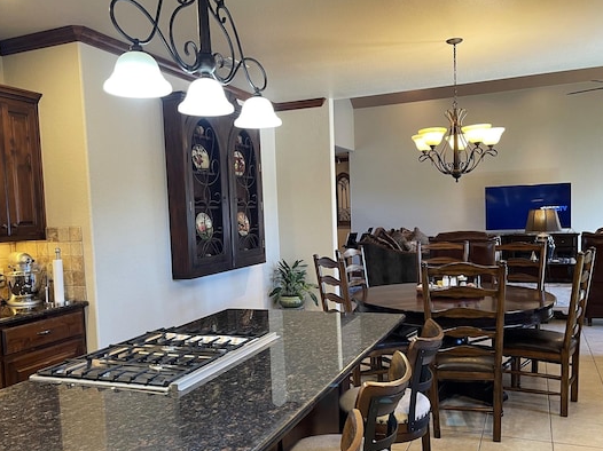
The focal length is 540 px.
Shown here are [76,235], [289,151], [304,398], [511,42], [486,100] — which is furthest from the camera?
[486,100]

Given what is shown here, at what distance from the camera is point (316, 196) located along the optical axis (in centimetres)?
556

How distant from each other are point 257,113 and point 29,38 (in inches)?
74.5

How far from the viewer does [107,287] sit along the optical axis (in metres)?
3.31

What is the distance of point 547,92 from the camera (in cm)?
918

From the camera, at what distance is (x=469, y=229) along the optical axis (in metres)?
9.65

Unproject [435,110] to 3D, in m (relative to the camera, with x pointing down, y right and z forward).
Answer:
(-2.09, 2.43, 9.83)

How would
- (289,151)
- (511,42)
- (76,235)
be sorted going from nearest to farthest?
(76,235), (511,42), (289,151)

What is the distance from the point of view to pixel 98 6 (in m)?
2.90

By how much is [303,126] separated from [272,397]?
4417mm

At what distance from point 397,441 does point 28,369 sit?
6.64 feet

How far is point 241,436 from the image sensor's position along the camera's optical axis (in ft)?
3.89

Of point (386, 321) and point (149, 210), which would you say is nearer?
point (386, 321)

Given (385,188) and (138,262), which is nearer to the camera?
(138,262)

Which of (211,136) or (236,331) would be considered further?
(211,136)

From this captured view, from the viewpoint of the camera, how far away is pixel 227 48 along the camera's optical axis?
379cm

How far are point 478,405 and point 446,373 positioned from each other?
0.68 meters

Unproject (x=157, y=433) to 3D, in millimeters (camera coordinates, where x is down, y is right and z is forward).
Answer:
(477, -330, 1212)

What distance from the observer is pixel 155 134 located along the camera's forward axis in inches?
150

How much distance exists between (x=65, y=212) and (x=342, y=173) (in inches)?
315

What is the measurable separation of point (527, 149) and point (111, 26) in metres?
7.93

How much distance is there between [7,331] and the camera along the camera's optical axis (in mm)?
2695

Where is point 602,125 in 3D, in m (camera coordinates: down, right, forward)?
(-1.65, 4.95, 8.88)
